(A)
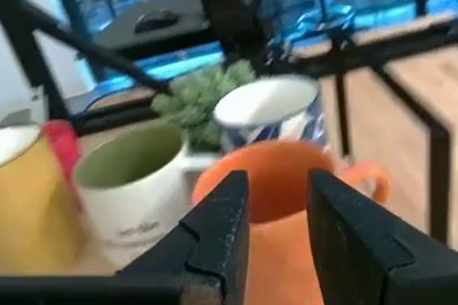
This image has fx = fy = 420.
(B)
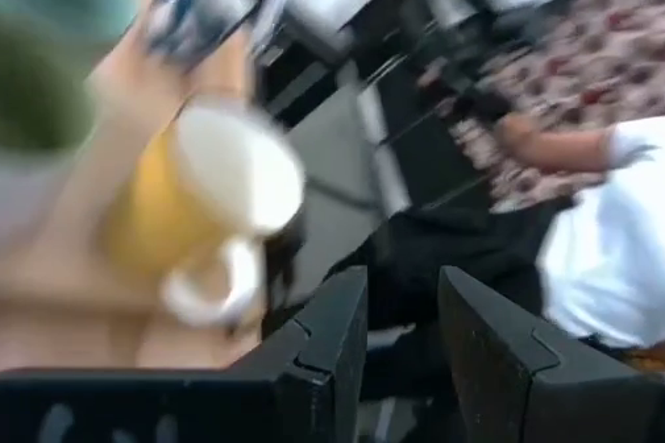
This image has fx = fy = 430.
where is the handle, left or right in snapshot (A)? right
